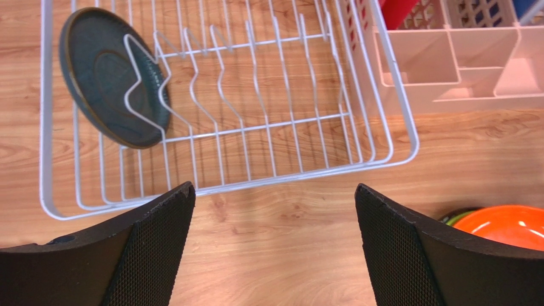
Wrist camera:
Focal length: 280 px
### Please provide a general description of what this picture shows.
A white wire rack holding a dark round plate stands on a wood-grain surface, with a pink compartmented container and an orange rounded object to the right and two dark gripper fingers at the lower edge.

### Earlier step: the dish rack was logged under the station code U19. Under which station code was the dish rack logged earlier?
U19

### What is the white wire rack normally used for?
Holding and drying dishes

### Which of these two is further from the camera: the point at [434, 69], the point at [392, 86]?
The point at [434, 69].

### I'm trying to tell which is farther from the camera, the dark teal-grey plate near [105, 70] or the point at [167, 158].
The point at [167, 158].

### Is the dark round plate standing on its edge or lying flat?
Standing on its edge, leaning

